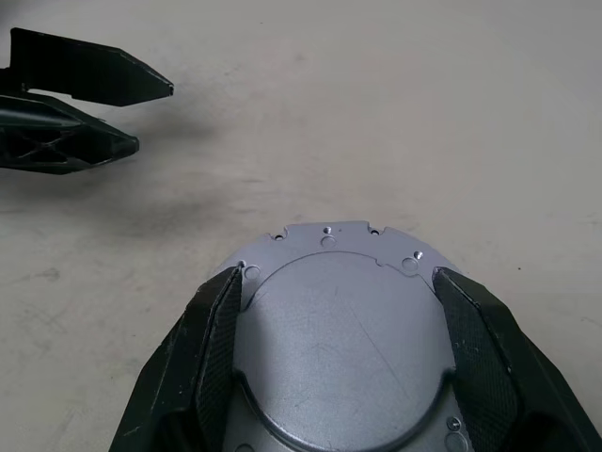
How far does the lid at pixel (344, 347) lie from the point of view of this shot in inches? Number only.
3.6
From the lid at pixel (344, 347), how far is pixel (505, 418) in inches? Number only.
1.4
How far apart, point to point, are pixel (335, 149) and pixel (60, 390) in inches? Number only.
5.5
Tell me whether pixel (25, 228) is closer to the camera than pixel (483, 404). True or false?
false
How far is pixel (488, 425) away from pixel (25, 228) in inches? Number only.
6.9
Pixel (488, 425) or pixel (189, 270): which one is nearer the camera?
pixel (488, 425)
